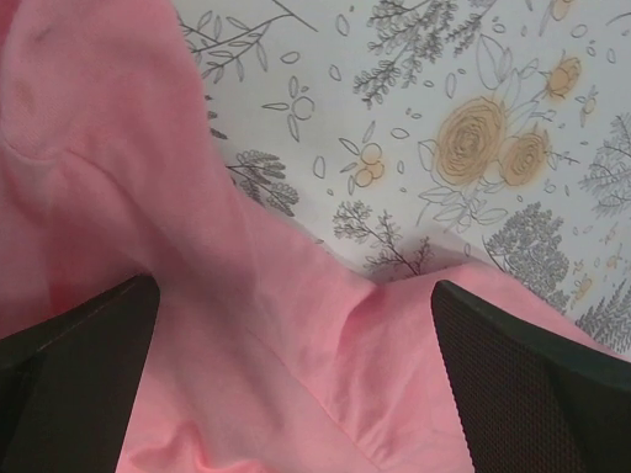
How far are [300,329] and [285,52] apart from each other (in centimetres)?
10.0

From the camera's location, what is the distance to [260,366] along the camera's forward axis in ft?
0.58

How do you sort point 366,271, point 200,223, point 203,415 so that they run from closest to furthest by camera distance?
point 200,223
point 203,415
point 366,271

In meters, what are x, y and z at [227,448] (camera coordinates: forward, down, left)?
(0.189, 0.084, 0.035)

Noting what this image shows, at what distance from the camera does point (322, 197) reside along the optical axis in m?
0.19

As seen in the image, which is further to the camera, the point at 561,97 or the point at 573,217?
the point at 573,217

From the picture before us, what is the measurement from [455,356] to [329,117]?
9.1 centimetres

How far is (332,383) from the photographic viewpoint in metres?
0.20

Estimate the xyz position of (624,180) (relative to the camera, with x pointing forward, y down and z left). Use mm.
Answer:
(289, -33, -181)

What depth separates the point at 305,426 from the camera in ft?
0.64

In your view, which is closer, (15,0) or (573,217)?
(15,0)

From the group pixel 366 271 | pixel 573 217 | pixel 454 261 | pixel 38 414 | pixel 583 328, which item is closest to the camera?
pixel 38 414

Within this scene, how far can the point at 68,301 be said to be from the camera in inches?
5.49

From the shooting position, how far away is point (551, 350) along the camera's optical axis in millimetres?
92

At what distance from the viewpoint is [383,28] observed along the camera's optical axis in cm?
16.5

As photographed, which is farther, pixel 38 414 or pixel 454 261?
pixel 454 261

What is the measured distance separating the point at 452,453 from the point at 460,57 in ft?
0.83

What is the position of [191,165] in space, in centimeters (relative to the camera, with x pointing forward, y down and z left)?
(13.9, -2.1, 3.6)

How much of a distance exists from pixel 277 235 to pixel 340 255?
40 millimetres

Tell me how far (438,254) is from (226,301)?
0.12m

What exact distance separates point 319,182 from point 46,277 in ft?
0.32

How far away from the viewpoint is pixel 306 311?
18.6 cm

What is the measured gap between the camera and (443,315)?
14.1 cm
